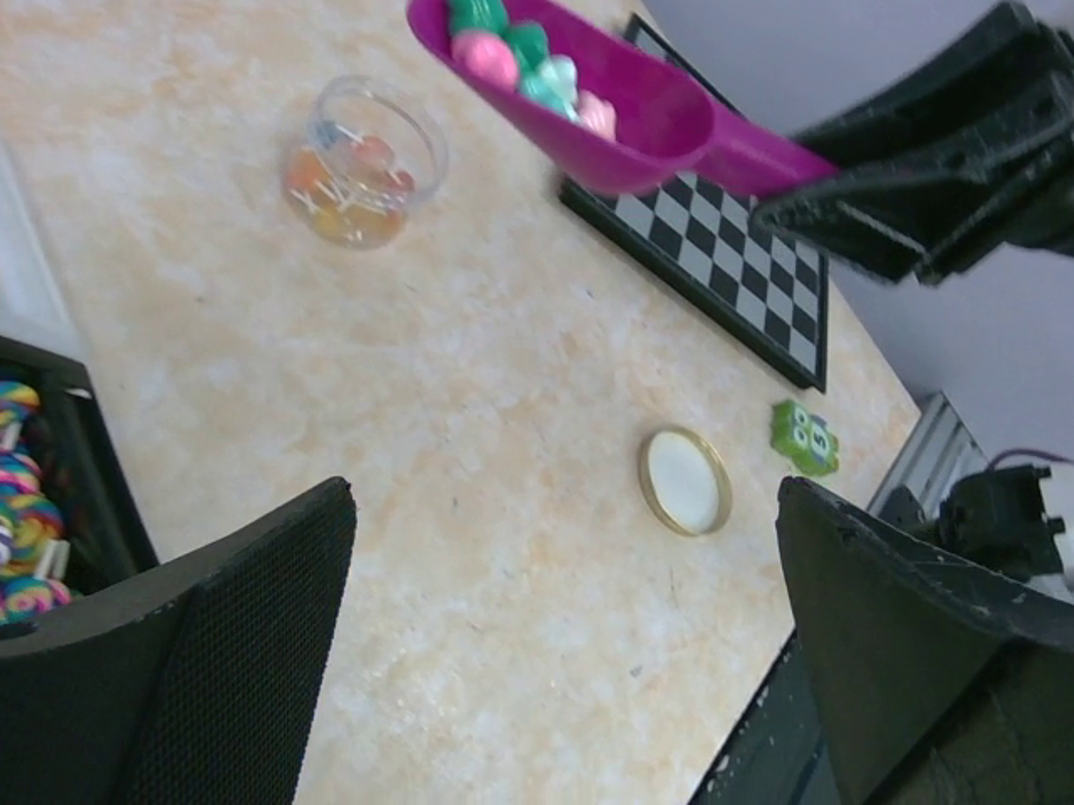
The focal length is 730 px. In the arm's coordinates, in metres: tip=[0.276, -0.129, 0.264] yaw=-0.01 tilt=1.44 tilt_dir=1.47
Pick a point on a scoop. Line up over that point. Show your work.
Scoop: at (680, 133)
Spot straight below the gripper: (266, 683)
Offset right in the picture ≈ 0.069 m
Offset up in the picture ≈ 0.181 m
Picture right, in the arm's axes = (cos(yaw), sin(yaw)) = (cos(-0.01), sin(-0.01)) = (1.000, -0.010)
Picture up, in the arm's axes = (-sin(yaw), cos(yaw)) = (0.010, 1.000)
Move = offset right × picture right + offset up × picture up = 0.069 × (1.000, -0.010) + 0.181 × (0.010, 1.000) = (0.071, 0.180) m
New position = tip + move = (0.276, -0.129) + (0.071, 0.180) = (0.347, 0.051) m
Distance to move = √(0.071² + 0.180²) = 0.193 m
Lined up to begin with (within 0.02 m)? 0.193 ≥ 0.02, so no
